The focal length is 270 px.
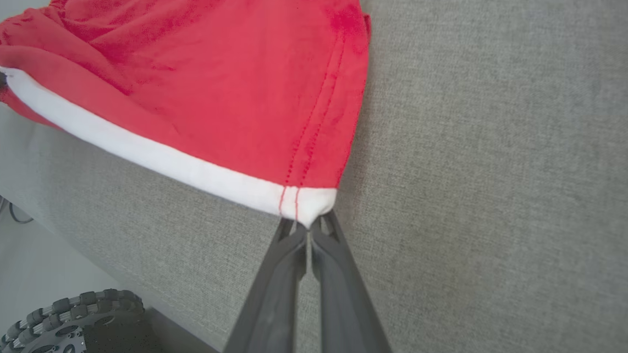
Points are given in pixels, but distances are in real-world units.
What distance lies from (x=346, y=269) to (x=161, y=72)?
0.18m

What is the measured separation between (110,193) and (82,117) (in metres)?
0.05

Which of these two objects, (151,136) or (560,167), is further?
(151,136)

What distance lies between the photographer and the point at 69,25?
0.20 m

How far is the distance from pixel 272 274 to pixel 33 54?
24.0 cm

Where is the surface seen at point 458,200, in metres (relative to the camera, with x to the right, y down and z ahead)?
(0.058, 0.010, 0.106)

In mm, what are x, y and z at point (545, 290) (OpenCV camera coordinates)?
(82, 40, 92)

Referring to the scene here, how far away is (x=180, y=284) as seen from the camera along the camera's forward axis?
153mm

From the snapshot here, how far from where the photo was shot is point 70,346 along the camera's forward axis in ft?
1.09

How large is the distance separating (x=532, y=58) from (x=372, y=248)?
11.0cm

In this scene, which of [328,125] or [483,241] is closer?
[483,241]

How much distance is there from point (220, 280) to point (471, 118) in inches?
5.67

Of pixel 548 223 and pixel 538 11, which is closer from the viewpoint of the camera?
pixel 548 223

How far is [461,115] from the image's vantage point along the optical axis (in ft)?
0.38

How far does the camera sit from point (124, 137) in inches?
5.74

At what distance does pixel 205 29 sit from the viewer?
0.17 m

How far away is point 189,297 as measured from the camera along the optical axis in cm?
15.0

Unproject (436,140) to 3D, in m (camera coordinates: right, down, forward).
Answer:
(0.053, -0.016, 0.116)

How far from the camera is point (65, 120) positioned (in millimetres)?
156

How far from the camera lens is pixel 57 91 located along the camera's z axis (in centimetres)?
16.6

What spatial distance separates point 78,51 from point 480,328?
28.7 centimetres
